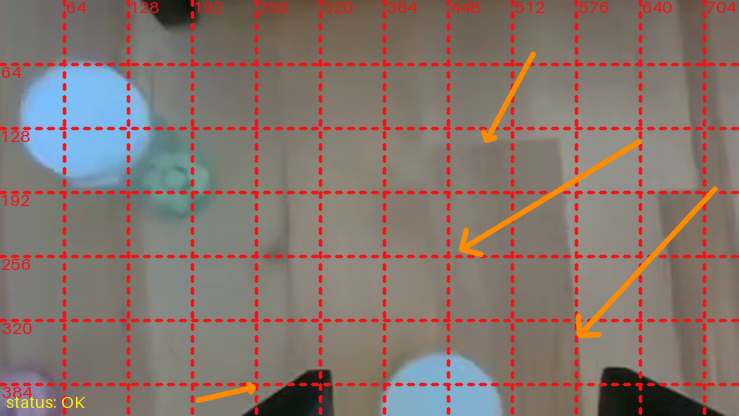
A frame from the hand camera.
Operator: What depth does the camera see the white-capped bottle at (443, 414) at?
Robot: 5.5 inches
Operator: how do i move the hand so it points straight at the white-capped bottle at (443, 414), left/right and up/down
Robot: 0.2 inches left; 0.7 inches down
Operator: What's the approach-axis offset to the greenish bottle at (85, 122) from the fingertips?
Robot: 1.9 inches
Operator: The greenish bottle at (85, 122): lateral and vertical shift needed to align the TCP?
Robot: 3.3 inches left; 1.7 inches up
